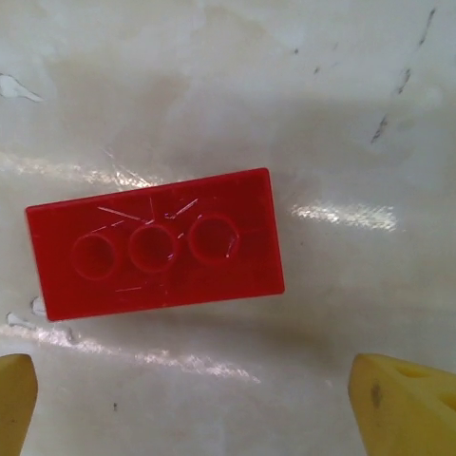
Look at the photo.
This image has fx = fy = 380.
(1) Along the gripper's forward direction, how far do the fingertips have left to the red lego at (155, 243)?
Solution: Roughly 0.7in
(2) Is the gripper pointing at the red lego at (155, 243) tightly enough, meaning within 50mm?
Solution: Yes
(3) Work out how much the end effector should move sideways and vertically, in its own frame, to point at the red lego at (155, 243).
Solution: 0.4in to the left / 1.1in up
